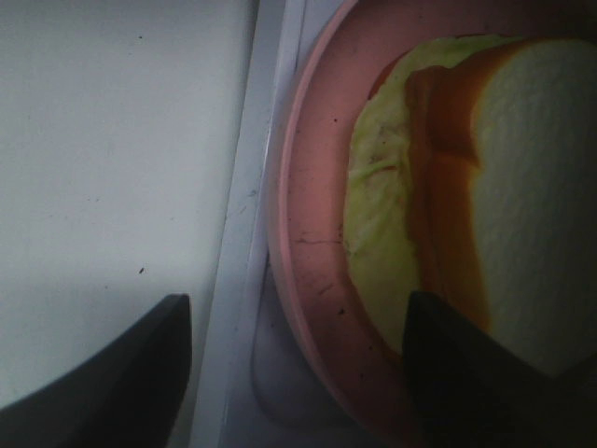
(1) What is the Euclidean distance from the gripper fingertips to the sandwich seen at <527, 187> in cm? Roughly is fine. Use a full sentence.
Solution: The distance separating the sandwich seen at <527, 187> from the fingertips is 11 centimetres.
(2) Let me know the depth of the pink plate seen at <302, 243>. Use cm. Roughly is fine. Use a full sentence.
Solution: The camera is separated from the pink plate seen at <302, 243> by 18 centimetres.
